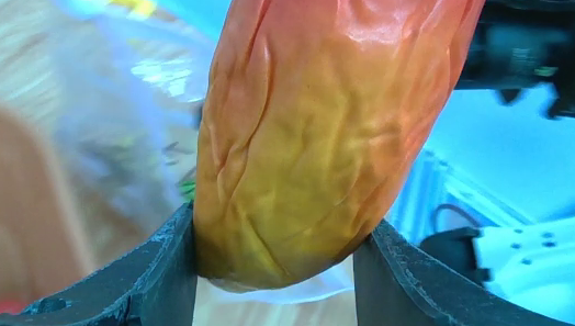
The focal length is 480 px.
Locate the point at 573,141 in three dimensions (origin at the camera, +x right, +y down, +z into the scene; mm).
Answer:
(439, -34, 727)

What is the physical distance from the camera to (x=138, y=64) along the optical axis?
2.050ft

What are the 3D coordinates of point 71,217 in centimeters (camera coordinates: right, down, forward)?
(-13.7, 3.5, 30.0)

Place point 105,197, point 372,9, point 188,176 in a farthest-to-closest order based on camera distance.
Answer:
point 188,176 > point 105,197 > point 372,9

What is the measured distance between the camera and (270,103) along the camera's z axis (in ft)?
0.333

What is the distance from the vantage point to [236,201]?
0.113 meters

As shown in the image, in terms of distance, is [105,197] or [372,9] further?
[105,197]

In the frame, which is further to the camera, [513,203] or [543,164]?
[513,203]

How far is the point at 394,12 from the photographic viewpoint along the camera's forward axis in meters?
0.092

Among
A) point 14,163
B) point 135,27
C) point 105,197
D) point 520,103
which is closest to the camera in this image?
point 14,163

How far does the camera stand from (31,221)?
14.42 inches

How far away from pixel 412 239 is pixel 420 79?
2.005ft

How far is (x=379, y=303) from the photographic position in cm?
10.6

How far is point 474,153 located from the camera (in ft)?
2.618

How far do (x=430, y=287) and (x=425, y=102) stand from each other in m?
0.040

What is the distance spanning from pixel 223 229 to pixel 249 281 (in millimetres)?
17

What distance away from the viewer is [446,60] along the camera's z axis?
0.101 m

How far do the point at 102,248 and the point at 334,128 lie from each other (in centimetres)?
42.7

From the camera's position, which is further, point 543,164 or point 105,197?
point 543,164

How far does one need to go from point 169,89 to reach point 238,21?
0.547 m

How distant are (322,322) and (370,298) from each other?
0.447m

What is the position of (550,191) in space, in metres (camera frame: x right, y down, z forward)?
(0.443, 0.048, 0.798)

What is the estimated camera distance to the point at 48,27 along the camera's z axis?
1.939 ft
